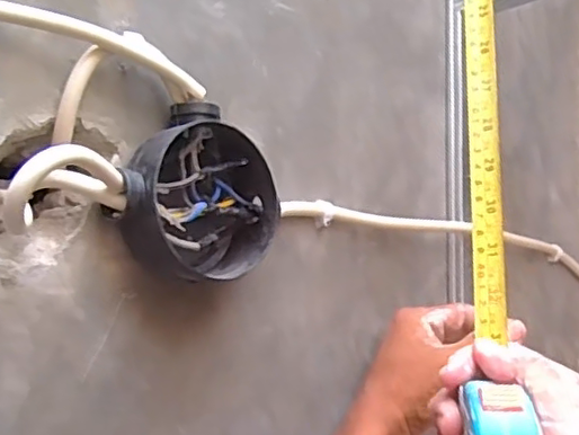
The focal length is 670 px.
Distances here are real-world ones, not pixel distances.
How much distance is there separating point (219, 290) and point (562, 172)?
0.471 m

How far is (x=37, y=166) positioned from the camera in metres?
0.275

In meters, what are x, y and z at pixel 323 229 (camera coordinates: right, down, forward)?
(0.022, 0.008, 0.461)

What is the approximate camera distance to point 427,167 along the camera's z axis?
0.559 meters

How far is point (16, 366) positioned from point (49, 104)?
12.6 centimetres

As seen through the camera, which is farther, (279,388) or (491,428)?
(279,388)

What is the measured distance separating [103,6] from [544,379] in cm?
29.1

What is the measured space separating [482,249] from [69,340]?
23.1 centimetres

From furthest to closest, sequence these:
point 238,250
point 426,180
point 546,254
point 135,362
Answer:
point 546,254
point 426,180
point 238,250
point 135,362

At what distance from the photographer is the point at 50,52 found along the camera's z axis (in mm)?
319

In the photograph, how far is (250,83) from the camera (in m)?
0.418

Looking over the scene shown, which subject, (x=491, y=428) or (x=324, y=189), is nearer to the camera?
(x=491, y=428)

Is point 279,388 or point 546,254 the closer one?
point 279,388

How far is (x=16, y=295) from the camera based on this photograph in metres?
0.300

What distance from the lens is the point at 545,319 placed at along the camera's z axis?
0.681 m

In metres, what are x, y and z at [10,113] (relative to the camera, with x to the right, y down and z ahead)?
(-0.132, -0.049, 0.305)

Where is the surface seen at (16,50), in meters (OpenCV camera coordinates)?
(-0.130, -0.080, 0.308)

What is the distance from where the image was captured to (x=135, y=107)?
14.02 inches

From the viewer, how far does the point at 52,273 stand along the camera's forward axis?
0.313 meters

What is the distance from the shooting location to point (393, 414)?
0.429m

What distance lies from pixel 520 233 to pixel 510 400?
0.366 metres

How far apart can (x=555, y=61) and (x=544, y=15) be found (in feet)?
0.162

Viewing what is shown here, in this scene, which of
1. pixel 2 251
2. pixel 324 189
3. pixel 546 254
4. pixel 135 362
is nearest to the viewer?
pixel 2 251
